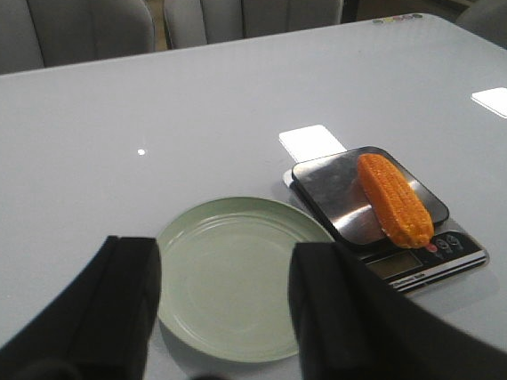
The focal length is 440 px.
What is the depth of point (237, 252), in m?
0.474
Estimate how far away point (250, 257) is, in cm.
46.9
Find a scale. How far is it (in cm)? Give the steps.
Location: (325, 181)
Opposite edges: (319, 158), (450, 276)
Apparent span = sqrt((450 - 319)^2 + (276 - 158)^2) = 176 px
Real span ≈ 19.7 cm
Depth = focal length * real span / apparent span = 440 * 19.7 / 176 = 49.2 cm
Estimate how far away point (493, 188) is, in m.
0.573
